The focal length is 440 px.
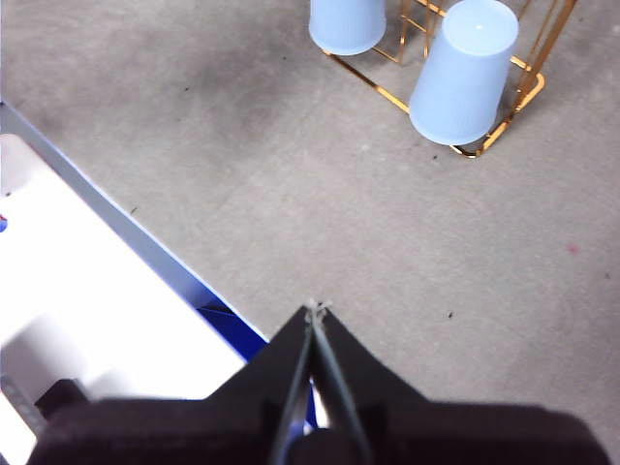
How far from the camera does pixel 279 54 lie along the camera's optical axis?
1.710 ft

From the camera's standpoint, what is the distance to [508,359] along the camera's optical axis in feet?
1.291

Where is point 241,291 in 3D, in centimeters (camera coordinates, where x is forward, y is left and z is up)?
(43.6, 7.6, -6.0)

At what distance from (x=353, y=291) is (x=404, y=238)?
74 mm

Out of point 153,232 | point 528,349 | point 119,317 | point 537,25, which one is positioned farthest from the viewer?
point 537,25

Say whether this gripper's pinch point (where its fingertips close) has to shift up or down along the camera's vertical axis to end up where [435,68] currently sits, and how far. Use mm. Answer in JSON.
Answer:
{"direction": "up", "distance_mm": 164}

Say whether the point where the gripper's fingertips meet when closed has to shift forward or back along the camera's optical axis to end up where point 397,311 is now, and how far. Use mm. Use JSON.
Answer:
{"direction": "forward", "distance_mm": 293}

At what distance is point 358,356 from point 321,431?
0.077ft

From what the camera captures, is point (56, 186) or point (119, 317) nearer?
point (119, 317)

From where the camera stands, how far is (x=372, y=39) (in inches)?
17.93

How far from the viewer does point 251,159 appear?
482mm

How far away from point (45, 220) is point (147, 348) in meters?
0.188

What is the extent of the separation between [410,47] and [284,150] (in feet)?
0.626

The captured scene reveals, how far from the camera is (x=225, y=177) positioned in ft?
1.568

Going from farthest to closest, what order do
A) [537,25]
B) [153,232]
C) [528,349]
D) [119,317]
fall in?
[537,25]
[153,232]
[119,317]
[528,349]

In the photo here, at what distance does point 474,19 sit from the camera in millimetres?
332

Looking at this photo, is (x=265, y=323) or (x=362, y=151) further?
(x=362, y=151)

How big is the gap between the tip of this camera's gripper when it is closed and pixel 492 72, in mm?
301

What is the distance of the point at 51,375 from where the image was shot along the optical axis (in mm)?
416

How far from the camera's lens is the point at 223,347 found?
1.361 ft

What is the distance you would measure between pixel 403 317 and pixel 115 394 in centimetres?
27.6

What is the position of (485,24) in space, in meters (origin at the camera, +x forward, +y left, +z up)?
(0.330, -0.126, 0.155)

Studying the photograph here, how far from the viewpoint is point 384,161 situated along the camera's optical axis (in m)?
0.466

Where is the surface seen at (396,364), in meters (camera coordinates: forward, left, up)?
(0.401, -0.072, -0.123)

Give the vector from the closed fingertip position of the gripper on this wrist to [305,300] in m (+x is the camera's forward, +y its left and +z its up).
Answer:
(0.305, 0.013, -0.039)

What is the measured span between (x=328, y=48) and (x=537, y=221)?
27.6 cm

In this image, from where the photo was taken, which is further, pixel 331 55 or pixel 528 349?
pixel 331 55
